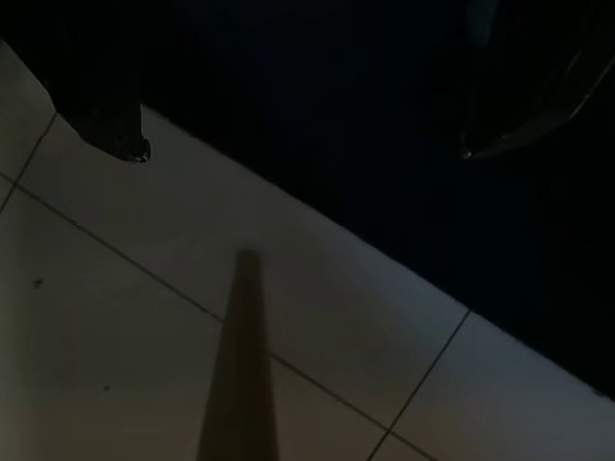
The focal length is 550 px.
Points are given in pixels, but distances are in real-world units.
The spot at column 405, row 310 and the spot at column 280, row 182 are 0.213 m apart.
The range from the camera to the spot at column 38, row 193 is 0.708 m.
The picture puts the spot at column 405, row 310 at a depth of 0.667 m.
The spot at column 315, row 382 has a depth from the camera of 0.683 m.
